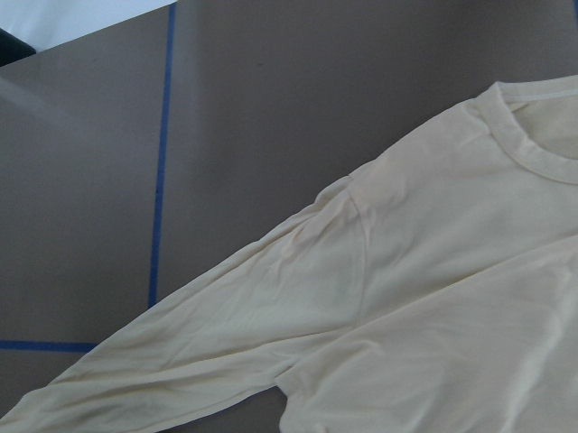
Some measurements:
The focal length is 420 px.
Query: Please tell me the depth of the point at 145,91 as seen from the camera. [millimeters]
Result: 493 millimeters
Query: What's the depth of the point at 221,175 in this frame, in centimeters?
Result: 42 centimeters
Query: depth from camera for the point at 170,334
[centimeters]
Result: 40 centimeters
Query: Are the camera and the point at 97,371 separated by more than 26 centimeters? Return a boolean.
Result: True
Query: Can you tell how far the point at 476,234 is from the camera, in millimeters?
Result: 312 millimeters
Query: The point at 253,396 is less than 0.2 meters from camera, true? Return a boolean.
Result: False
